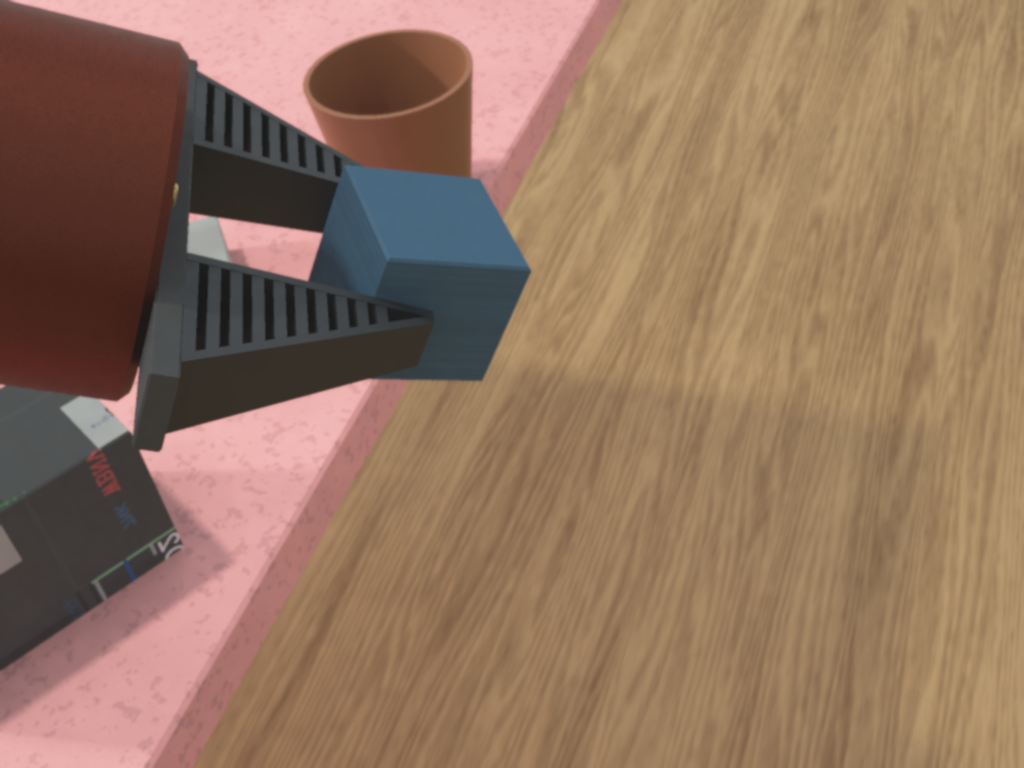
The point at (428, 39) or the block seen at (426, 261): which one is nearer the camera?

The block seen at (426, 261)

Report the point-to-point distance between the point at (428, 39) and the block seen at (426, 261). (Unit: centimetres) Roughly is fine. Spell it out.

Forty-one centimetres

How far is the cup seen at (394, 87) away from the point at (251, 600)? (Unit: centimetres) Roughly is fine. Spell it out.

Thirty centimetres

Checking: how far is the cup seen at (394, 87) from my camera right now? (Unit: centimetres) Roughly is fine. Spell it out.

Sixty-nine centimetres

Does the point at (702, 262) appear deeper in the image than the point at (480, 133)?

Yes

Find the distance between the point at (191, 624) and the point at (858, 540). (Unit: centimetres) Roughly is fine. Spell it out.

One hundred one centimetres

